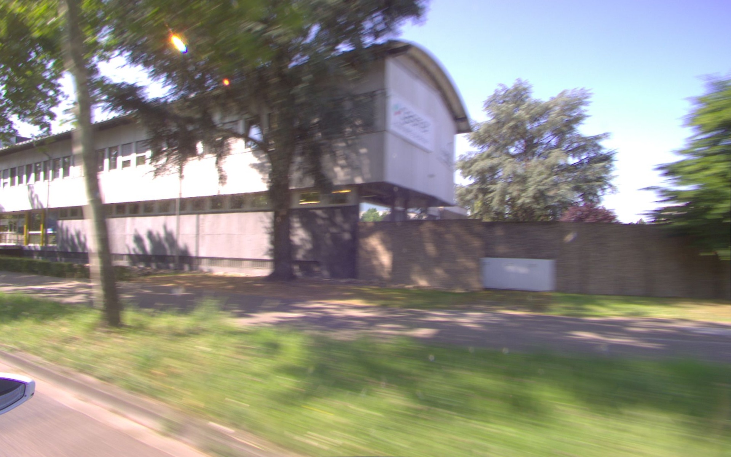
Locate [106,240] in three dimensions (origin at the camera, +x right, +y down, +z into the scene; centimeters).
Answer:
(-373, 7, 538)

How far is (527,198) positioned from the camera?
33545 millimetres

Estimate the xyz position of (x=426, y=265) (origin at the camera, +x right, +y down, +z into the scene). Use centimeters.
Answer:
(224, 106, 1378)

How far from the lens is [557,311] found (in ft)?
29.3

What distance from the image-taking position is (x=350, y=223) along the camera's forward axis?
50.4ft

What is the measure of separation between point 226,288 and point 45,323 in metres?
5.93

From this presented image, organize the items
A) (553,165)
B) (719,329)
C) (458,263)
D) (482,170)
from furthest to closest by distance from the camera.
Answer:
(482,170)
(553,165)
(458,263)
(719,329)

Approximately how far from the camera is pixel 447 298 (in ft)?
36.0

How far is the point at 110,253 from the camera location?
540 centimetres

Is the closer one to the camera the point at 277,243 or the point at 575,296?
the point at 575,296

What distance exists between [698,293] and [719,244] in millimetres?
3046

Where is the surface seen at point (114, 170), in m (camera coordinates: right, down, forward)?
(-16.16, -4.01, 23.96)

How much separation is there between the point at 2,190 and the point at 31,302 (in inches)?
1359

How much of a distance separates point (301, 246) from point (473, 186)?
2818 centimetres

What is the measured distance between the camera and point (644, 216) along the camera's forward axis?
11.5 m

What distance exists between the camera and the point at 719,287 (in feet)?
39.8

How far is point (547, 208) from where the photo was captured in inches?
1508

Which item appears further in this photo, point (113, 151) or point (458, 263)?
point (113, 151)

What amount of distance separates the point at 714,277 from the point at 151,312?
16.6m

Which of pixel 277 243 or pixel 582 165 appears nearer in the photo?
pixel 277 243

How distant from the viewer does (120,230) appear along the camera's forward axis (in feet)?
78.1

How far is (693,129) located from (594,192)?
101 ft

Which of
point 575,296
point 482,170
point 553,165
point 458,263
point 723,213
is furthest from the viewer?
point 482,170
